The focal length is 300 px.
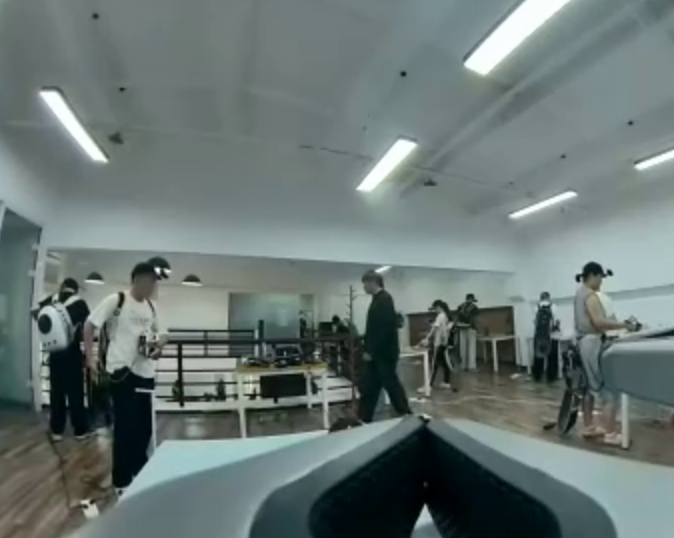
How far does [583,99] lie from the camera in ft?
7.481

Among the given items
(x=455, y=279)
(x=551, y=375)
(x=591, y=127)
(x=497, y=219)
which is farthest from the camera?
(x=455, y=279)

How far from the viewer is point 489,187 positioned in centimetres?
447.5

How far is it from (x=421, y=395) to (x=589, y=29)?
508.2cm

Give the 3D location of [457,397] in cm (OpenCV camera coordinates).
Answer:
(173.2, 197.0, 409.3)

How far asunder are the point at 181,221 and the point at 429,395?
442.8 cm

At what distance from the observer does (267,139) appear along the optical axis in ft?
13.323

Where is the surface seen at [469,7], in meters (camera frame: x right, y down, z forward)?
(0.915, -2.157, 1.835)

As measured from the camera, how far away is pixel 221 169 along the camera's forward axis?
4.457 m

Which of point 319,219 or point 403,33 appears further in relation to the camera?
point 319,219

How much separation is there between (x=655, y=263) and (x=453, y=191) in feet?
11.775

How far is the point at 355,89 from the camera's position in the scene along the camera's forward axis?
304.0cm

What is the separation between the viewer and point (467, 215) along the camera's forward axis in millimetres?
5468

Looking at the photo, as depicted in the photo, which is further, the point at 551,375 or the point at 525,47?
the point at 551,375

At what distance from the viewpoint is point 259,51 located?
8.688 ft

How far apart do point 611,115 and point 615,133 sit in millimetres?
381

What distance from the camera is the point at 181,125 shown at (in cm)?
376.4
